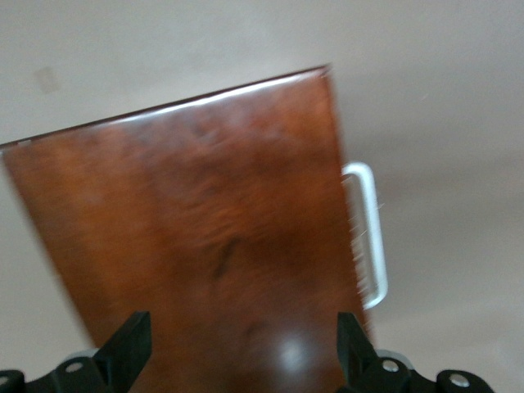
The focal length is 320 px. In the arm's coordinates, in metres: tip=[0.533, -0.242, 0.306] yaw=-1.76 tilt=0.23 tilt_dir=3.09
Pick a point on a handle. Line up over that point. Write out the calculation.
Handle: at (364, 198)
Going straight down, the gripper lands at: (247, 237)
Offset right in the image ≈ 0.172 m
Offset up in the image ≈ -0.040 m, ignoring height (the point only appears above the landing spot because of the viewpoint)
Image right, in the arm's axes = (cos(yaw), sin(yaw)) = (cos(-1.76), sin(-1.76)) = (-0.188, -0.982)
Image up, in the arm's axes = (-sin(yaw), cos(yaw)) = (0.982, -0.188)
Move = offset right × image right + offset up × image up = 0.172 × (-0.188, -0.982) + (-0.040) × (0.982, -0.188) = (-0.072, -0.161) m
Target = tip + move = (0.533, -0.242) + (-0.072, -0.161) = (0.461, -0.403) m
Length of the move = √((-0.072)² + (-0.161)²) = 0.176 m
Lined up before the move (within 0.02 m)? 0.176 ≥ 0.02, so no
